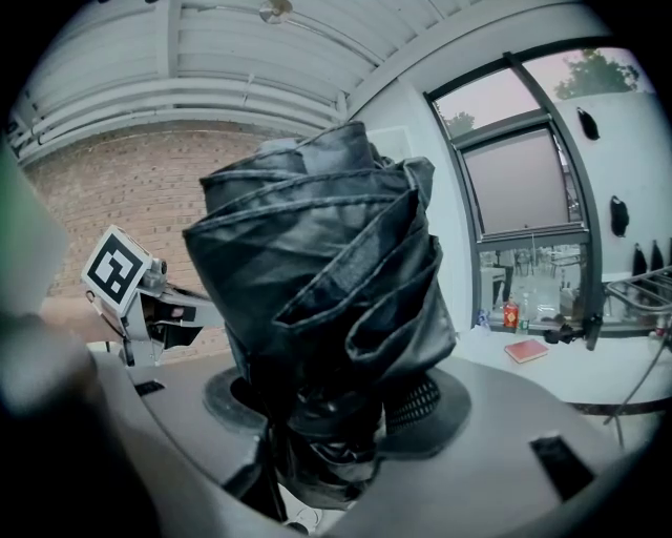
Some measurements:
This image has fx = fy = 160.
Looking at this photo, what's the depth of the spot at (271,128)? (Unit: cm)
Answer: about 124.7cm
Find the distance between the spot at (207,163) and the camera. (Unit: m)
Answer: about 0.953m
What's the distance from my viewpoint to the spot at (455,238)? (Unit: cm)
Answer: about 85.3cm
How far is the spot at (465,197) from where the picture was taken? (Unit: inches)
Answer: about 35.8in
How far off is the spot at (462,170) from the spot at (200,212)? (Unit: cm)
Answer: about 204.3cm
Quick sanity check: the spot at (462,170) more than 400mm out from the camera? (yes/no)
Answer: yes
